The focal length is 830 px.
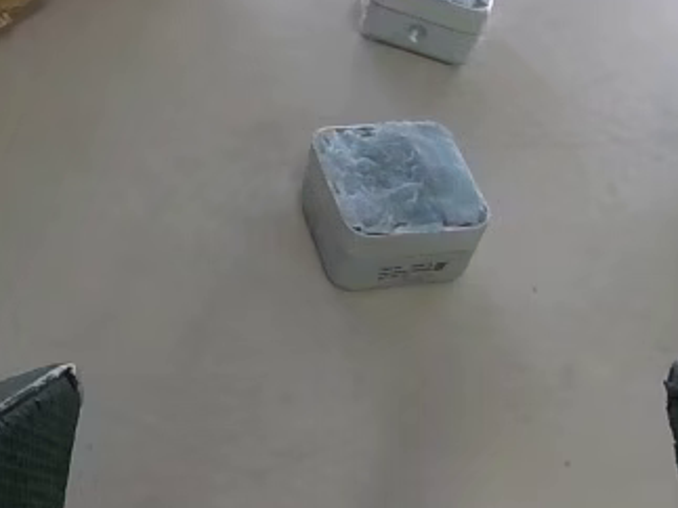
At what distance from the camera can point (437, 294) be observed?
22.1 cm

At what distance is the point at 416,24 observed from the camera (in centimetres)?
29.0

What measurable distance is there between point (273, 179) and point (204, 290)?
0.154 feet

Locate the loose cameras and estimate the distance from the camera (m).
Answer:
[397, 200], 0.213 m

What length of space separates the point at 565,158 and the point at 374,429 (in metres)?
0.131

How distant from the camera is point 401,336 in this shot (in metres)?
0.208

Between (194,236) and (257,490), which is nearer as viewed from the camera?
(257,490)

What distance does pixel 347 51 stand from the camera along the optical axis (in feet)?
0.949

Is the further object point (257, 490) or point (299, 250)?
point (299, 250)

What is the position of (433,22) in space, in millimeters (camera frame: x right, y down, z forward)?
(31, -77, 289)

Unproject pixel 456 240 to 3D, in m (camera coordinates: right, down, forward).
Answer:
(0.030, -0.003, 0.214)

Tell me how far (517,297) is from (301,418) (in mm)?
75

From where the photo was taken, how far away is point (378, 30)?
29.2cm

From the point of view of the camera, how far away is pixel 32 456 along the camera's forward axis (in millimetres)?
82

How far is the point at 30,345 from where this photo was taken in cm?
18.0

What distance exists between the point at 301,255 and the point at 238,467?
0.216 ft

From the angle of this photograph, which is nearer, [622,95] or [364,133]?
[364,133]

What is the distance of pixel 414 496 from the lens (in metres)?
0.177
